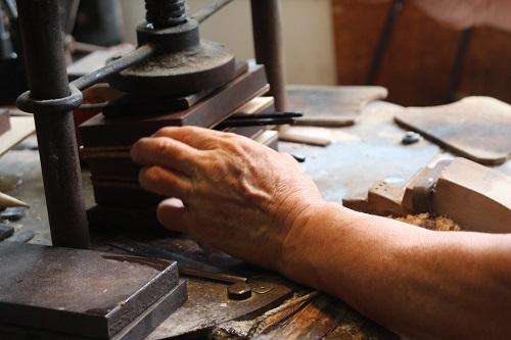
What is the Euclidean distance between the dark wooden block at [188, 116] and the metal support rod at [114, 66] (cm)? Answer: Roughly 9.1 centimeters.
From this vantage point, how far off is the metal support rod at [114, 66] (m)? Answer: Roughly 1.131 meters.
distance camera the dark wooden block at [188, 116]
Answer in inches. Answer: Roughly 45.9 inches.
